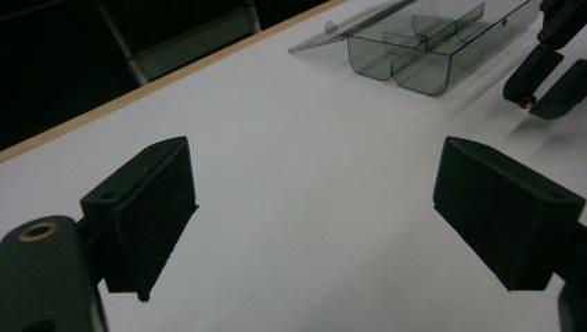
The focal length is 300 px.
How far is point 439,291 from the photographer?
16.4 cm

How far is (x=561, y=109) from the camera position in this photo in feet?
0.676

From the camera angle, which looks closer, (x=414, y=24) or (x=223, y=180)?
(x=223, y=180)

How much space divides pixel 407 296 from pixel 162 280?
0.524 ft

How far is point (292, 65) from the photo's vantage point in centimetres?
42.0

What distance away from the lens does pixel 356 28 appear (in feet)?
1.130

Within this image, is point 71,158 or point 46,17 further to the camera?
point 46,17

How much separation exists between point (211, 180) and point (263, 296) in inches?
5.01

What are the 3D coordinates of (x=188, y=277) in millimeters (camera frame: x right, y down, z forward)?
(-71, 76, 204)

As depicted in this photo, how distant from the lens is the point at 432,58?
0.274m

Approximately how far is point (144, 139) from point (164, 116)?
4.6 centimetres

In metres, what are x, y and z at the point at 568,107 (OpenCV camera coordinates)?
(0.188, -0.041, 0.204)

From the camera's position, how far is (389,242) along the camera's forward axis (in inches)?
7.55

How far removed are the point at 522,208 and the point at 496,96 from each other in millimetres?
263

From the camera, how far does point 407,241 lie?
19.0 centimetres

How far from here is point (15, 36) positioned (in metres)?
1.233

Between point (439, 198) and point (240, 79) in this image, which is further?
point (240, 79)
